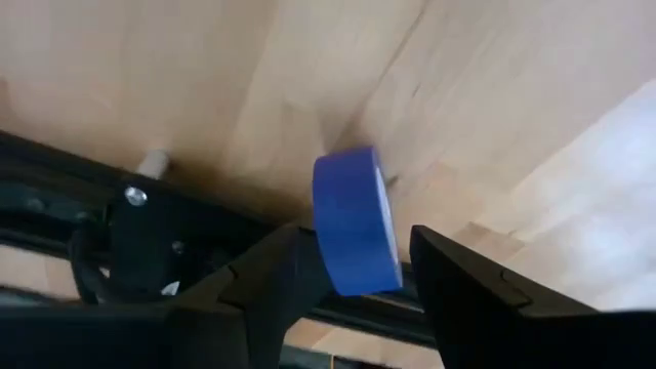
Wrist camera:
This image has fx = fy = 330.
### Give the depth of the point at (147,280) relative to the camera. In cm, please. Return JSON.
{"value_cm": 16.9}

### Say which is more distant from the camera: the point at (104,50) or the point at (421,329). Return JSON.
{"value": "point at (421,329)"}

### How far off is the point at (513,284) from whoever took this picture, in cm? Return JSON.
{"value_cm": 6.6}

### If I drew a straight line from the point at (324,100) to the point at (513,284), how long would it be, in cm? Return JSON.
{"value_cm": 9.8}

### Is the point at (324,100) less than 6 centimetres away from where the picture was taken? Return JSON.
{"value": false}

### What distance separates the point at (421,329) from the point at (101,51), in cm? Return JSON.
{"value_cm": 25.8}

### Where along the depth axis is the point at (101,51), counting from the camera, in cm? Return JSON.
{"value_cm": 12.5}

